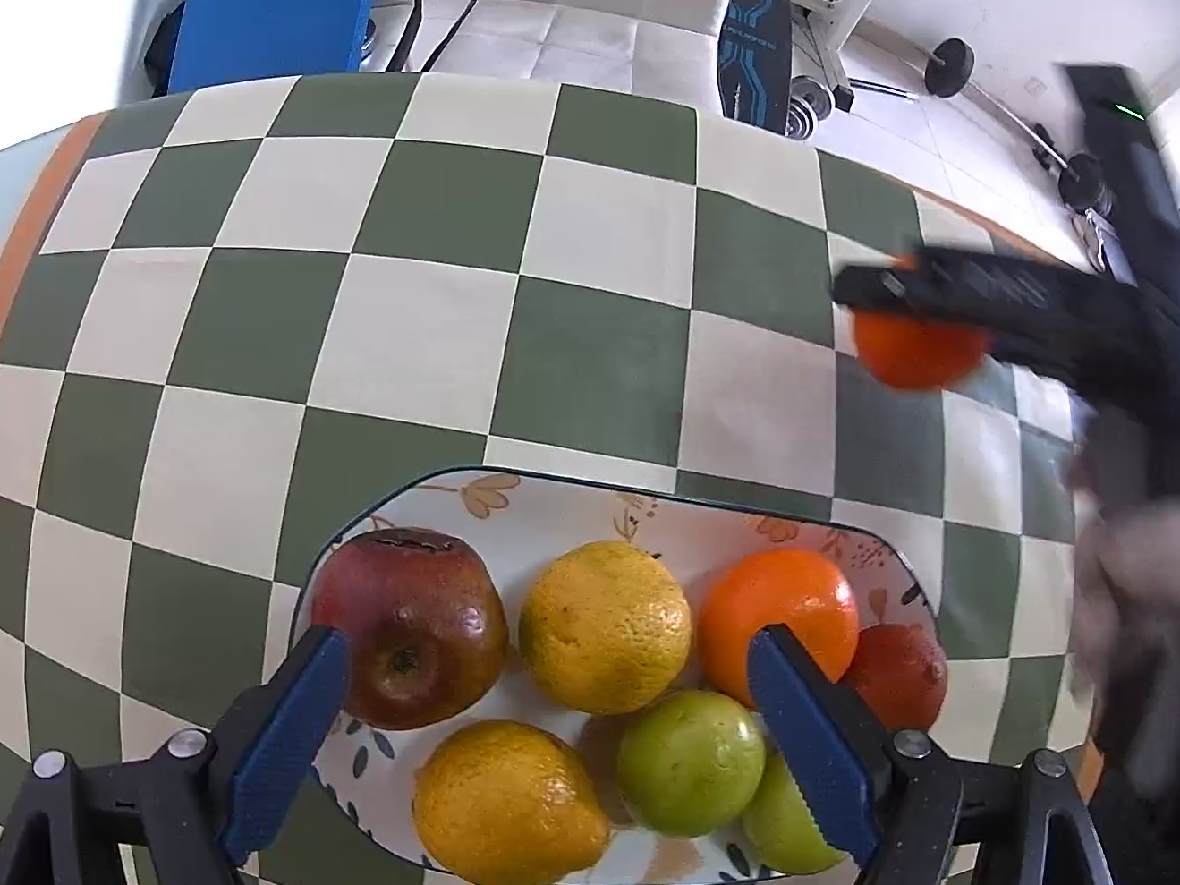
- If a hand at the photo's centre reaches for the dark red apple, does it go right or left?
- left
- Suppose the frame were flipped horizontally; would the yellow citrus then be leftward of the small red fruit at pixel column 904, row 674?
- no
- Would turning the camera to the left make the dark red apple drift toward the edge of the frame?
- no
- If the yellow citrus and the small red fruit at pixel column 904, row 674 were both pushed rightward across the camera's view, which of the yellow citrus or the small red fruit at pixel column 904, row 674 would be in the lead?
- the small red fruit
